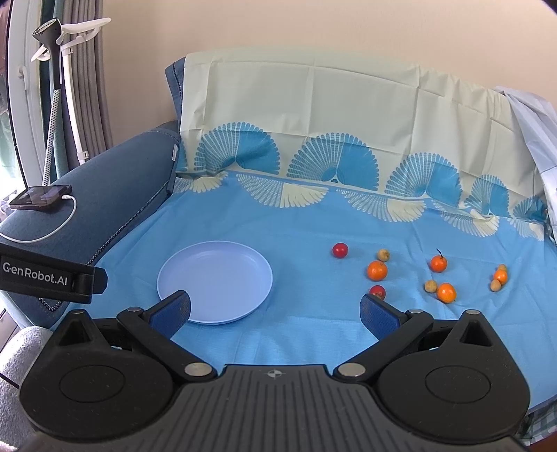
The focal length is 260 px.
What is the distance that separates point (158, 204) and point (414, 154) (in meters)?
0.750

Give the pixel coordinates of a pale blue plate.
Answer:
(216, 282)

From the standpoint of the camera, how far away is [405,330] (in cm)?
7.4

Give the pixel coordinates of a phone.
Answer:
(42, 196)

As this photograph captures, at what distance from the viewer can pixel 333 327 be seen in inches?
14.66

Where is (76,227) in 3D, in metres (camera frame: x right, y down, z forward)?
(-0.357, -0.011, 0.365)

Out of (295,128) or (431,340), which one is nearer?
(431,340)

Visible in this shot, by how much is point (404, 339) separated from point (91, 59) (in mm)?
1251

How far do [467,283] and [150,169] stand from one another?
2.629 ft

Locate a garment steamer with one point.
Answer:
[52,38]

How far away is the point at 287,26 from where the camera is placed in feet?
2.066

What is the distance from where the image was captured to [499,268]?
440 mm

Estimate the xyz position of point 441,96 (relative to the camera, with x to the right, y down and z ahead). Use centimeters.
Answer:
(50.0, -41.5, 59.3)

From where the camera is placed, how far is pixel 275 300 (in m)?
0.418

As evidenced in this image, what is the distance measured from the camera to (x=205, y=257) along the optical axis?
1.577 feet

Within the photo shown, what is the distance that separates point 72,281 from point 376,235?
0.575 meters

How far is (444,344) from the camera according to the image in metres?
0.061

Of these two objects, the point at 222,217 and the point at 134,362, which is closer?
the point at 134,362

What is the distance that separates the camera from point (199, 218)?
59.6 cm

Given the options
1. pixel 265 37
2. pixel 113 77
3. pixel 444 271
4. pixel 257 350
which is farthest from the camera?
pixel 113 77
